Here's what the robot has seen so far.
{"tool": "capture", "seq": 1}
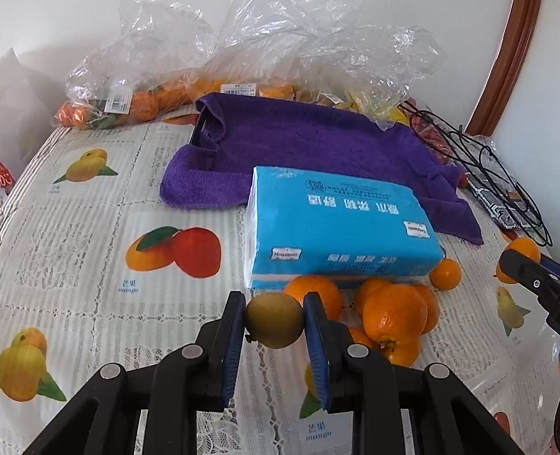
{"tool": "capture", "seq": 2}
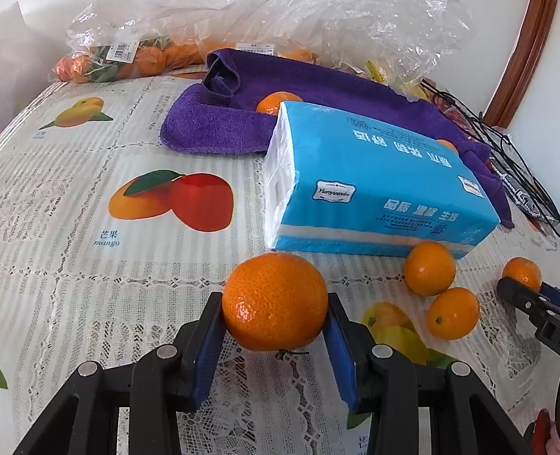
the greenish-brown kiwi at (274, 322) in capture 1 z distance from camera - 10 centimetres.
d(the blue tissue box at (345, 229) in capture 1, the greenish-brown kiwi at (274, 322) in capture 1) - 10 centimetres.
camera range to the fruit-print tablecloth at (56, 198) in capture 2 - 14 centimetres.
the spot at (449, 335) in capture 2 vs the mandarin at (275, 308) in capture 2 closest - The mandarin at (275, 308) in capture 2.
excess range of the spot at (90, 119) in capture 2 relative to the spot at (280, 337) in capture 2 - 12 centimetres.
